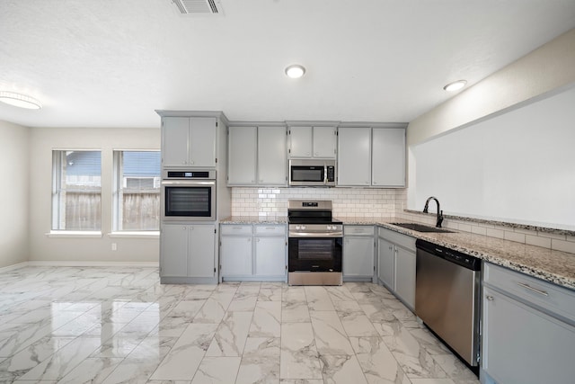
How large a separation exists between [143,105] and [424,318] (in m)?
4.26

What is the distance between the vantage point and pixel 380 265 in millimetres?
3289

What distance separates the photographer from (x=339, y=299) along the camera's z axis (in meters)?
2.86

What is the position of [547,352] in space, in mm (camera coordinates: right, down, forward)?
(1405, 864, 1194)

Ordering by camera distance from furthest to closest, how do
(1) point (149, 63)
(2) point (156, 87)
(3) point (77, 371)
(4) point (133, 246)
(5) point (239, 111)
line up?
(4) point (133, 246), (5) point (239, 111), (2) point (156, 87), (1) point (149, 63), (3) point (77, 371)

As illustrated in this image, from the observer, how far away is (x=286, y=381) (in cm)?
158

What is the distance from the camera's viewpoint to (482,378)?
1.59m

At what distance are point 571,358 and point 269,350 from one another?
1847 millimetres

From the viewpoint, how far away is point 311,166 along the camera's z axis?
12.0 ft

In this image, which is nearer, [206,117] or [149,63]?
[149,63]

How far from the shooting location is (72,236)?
4070mm

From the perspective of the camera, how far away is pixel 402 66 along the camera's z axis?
6.68ft

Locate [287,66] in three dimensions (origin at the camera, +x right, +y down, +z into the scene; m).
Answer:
(0.00, -1.17, 2.07)

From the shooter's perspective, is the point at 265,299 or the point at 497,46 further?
the point at 265,299

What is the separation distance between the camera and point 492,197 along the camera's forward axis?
125 inches

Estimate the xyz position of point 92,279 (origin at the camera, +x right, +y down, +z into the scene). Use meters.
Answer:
(-3.07, 1.37, 3.47)

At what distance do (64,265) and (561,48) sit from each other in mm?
6955

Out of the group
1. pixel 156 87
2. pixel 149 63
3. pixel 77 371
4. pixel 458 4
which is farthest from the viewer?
pixel 156 87

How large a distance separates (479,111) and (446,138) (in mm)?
1392

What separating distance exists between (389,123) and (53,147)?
239 inches

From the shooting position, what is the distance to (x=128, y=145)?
13.4ft

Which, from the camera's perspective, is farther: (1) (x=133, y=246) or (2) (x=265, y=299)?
(1) (x=133, y=246)

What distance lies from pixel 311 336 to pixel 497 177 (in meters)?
3.34
